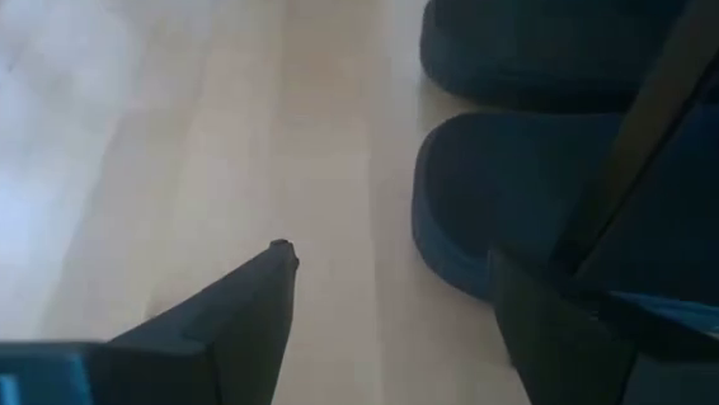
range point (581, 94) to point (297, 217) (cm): 14.7
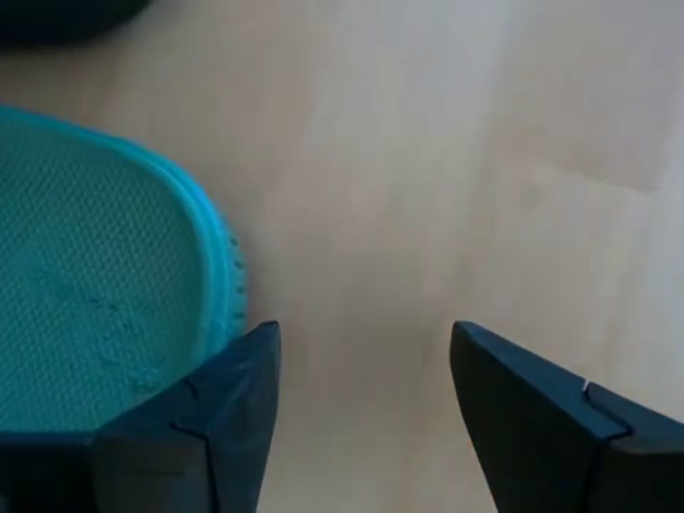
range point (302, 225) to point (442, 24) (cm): 6.4
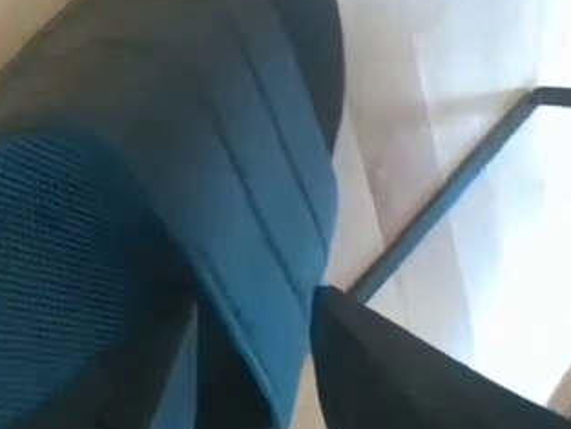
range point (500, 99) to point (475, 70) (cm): 2.9
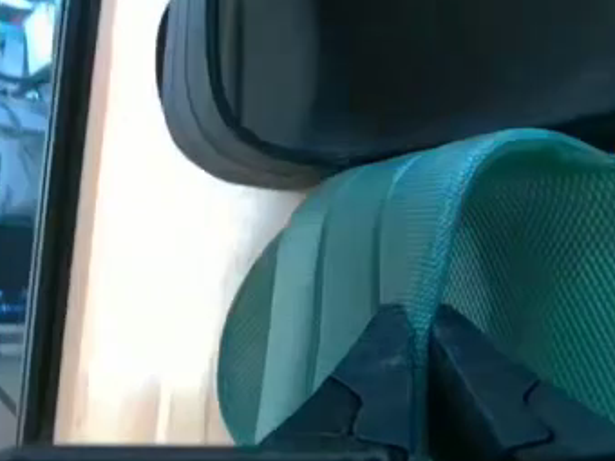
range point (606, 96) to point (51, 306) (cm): 38.0
